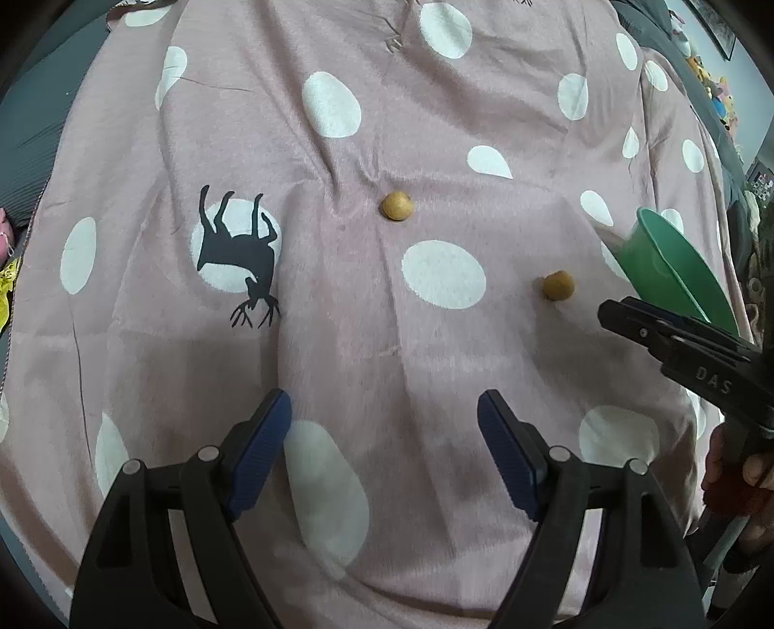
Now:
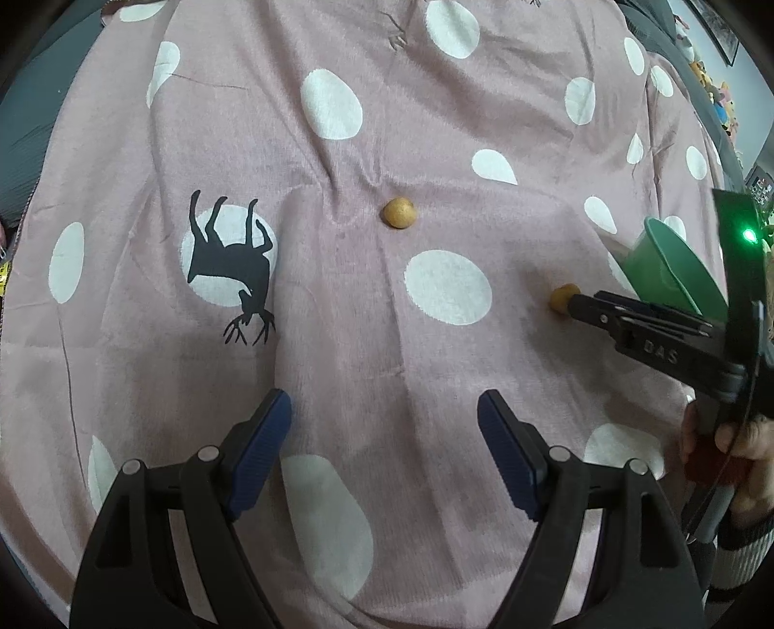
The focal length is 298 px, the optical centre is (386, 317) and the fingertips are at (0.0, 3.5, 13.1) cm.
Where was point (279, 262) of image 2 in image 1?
[283, 251]
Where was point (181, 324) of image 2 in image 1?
[190, 309]
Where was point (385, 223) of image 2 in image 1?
[383, 215]
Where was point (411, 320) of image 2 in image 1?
[408, 304]
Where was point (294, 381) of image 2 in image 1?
[295, 361]
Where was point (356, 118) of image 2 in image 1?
[355, 117]
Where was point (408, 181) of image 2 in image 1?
[405, 176]
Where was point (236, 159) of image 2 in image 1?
[242, 156]
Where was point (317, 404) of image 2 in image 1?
[317, 381]
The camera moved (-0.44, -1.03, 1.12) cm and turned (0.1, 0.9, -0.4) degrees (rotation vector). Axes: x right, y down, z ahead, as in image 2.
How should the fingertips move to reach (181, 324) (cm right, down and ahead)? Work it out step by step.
Match in image 1: (190, 309)
Lens distortion: too large to triangulate
Depth ~ 15.7 cm
Right of the camera ~ -13.1 cm
Down from the camera ~ 0.4 cm
From the fingertips = (right, down, depth) - fingertips = (-13.1, 0.4, 15.7) - (0.0, 3.5, 13.1) = (-13.1, -3.1, 2.6) cm
Would the fingertips close on that exact spot? no
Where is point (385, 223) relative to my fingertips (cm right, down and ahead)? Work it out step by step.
Match in image 1: (383, 215)
Lens distortion: small
With the camera's turn undone = (383, 215) rotated by (-0.1, -0.9, 0.4) degrees = (379, 216)
Parallax in y = 216 - 223 = -7 px, too small to triangulate
Depth ~ 24.4 cm
Right of the camera ~ -0.1 cm
Down from the camera ~ -8.0 cm
From the fingertips = (right, down, depth) - fingertips = (-0.1, -8.0, 24.4) - (0.0, 3.5, 13.1) = (-0.1, -11.5, 11.3) cm
Would the fingertips close on that exact spot? no
